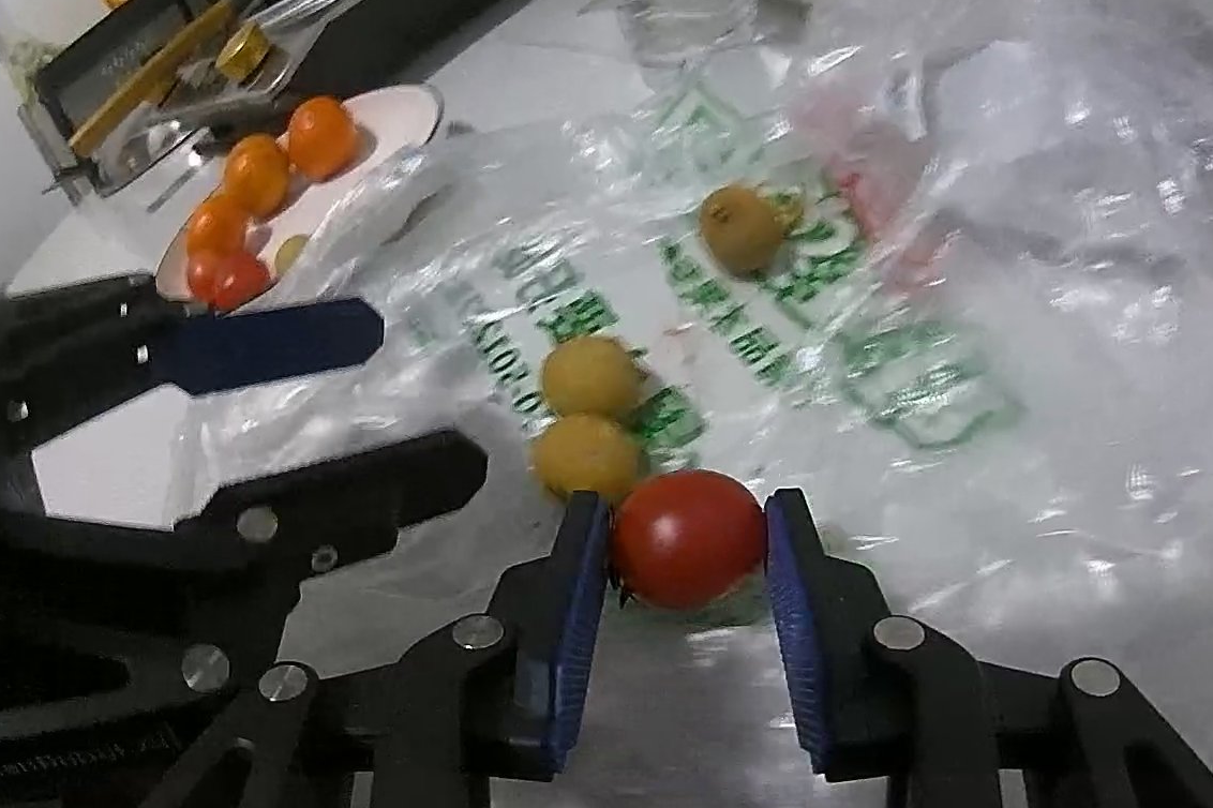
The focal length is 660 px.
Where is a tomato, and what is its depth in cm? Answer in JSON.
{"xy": [690, 530], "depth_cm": 10.9}
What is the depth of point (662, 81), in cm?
29.8
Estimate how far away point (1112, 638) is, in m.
0.10
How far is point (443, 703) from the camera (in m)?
0.06
